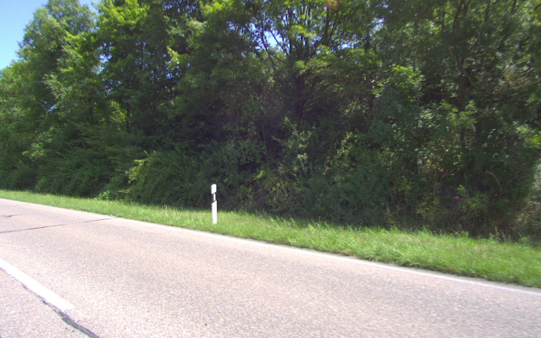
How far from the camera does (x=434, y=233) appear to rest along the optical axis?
885cm

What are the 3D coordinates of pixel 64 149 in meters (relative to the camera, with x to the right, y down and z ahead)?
(-16.51, -1.53, 25.68)

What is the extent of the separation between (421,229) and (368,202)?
1634 millimetres

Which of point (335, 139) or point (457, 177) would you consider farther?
point (335, 139)

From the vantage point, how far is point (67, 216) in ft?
37.8

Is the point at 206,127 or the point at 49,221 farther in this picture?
the point at 206,127

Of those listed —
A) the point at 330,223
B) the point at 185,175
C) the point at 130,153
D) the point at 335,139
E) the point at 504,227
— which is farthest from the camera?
the point at 130,153

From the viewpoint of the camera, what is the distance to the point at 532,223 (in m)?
7.95

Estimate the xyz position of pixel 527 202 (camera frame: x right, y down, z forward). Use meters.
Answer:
(6.21, 0.79, 8.45)

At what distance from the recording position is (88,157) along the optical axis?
21.9m

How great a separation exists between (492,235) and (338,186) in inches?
169

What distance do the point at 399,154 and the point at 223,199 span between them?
7392 millimetres

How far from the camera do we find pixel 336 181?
11.5 meters

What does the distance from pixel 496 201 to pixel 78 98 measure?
90.1ft

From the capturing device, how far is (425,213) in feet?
30.1

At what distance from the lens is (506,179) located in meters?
9.07

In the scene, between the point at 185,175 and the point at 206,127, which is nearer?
the point at 185,175

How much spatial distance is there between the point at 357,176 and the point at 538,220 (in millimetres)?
4699

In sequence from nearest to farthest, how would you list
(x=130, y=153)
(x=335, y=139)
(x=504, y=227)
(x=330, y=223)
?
(x=504, y=227) < (x=330, y=223) < (x=335, y=139) < (x=130, y=153)

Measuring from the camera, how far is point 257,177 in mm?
12537

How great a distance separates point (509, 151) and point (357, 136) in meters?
4.73

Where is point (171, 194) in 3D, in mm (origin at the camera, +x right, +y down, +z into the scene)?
(-4598, 1146, 15218)

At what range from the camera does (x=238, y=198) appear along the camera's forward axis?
1297 centimetres
